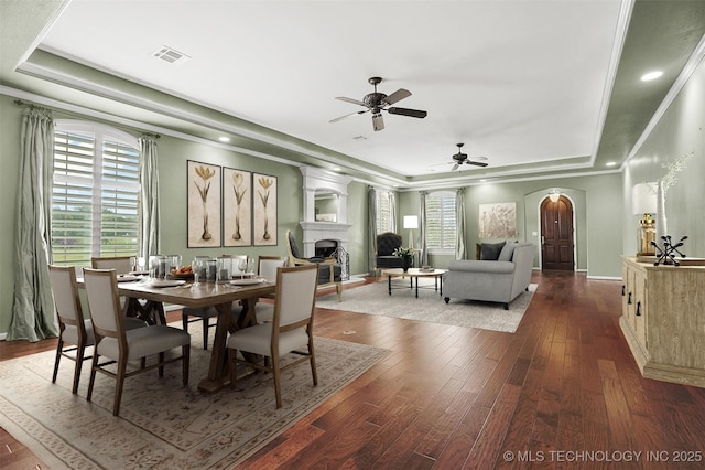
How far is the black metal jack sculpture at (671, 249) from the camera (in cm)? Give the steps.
Edges: (650, 243), (684, 243)
Actual size ≈ 25.5 cm
Size in the image = 684 − 650 = 34 px
Focal length ≈ 360 px
Depth = focal length × actual size / size in the image = 360 × 25.5 / 34 = 270.0 cm
